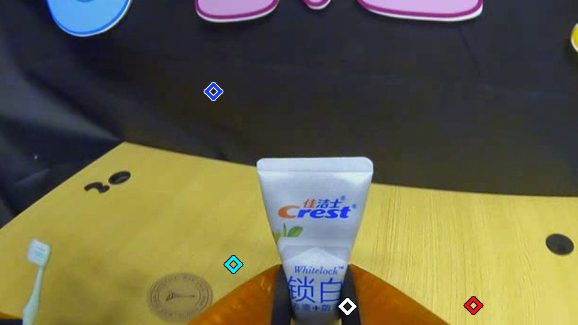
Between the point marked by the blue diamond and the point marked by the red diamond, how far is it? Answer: approx. 20.8 in
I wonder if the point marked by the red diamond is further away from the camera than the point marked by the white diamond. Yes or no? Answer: yes
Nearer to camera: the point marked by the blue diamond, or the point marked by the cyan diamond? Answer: the point marked by the cyan diamond
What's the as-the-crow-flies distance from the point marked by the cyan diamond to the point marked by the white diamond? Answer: approx. 13.1 in
